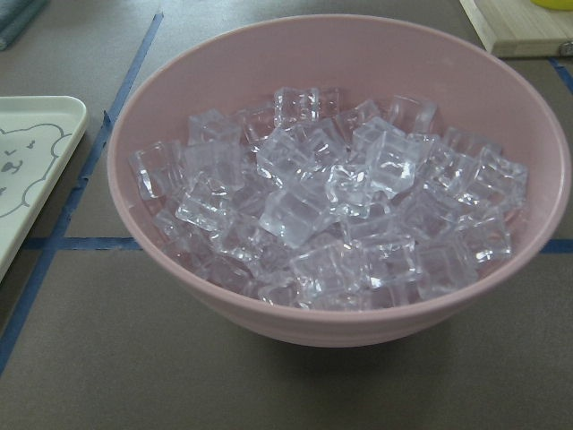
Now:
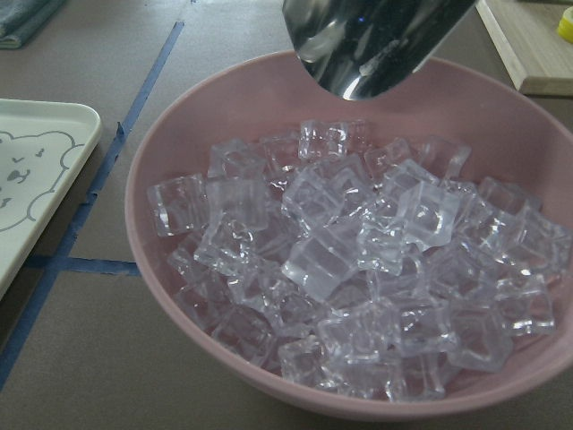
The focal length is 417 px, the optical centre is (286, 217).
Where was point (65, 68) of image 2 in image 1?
[50, 65]
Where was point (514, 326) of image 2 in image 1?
[476, 257]
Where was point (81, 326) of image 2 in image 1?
[80, 298]
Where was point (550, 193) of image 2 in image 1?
[509, 137]
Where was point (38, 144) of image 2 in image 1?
[28, 137]
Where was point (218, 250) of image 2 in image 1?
[198, 204]
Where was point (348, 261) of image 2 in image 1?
[320, 208]
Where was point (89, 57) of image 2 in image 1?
[73, 53]
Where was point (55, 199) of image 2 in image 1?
[48, 185]
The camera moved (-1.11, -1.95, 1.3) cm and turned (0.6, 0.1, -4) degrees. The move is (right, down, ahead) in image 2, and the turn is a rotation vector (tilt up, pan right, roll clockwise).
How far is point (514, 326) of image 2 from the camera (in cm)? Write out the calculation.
In image 1: (476, 257)
Lens distortion: small
With the camera's turn undone = (476, 257) rotated by (-0.6, -0.1, 4) degrees = (472, 275)
Disparity in y = 275 - 326 = -51 px
Pixels from centre = 275 - 217 = 58 px
Depth = (focal length · move down - pixels from centre · move ahead) / disparity = (417 · (-1.95) - 58 · 1.3) / (-51) = (-813.15 - 75.4) / (-51) = -888.55 / (-51) = 17.4 cm
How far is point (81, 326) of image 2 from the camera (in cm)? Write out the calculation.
In image 1: (80, 298)
Lens distortion: small
With the camera's turn undone = (80, 298) rotated by (-0.6, -0.1, 4) degrees = (73, 288)
Disparity in y = 288 - 326 = -38 px
Pixels from centre = 288 - 217 = 71 px
Depth = (focal length · move down - pixels from centre · move ahead) / disparity = (417 · (-1.95) - 71 · 1.3) / (-38) = (-813.15 - 92.3) / (-38) = -905.45 / (-38) = 23.8 cm
